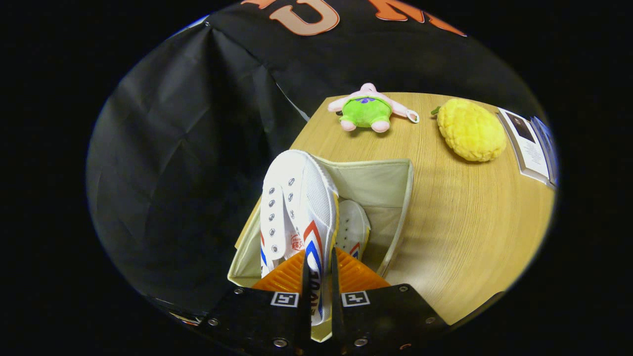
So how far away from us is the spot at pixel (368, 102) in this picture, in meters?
0.386 m
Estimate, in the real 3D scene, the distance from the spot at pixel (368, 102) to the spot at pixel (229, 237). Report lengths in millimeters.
1024 mm
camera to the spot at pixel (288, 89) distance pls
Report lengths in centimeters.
90.7 cm
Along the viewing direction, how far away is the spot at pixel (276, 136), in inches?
40.6 in
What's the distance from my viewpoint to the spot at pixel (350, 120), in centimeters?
43.2 cm
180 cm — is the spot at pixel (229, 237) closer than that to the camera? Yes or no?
yes
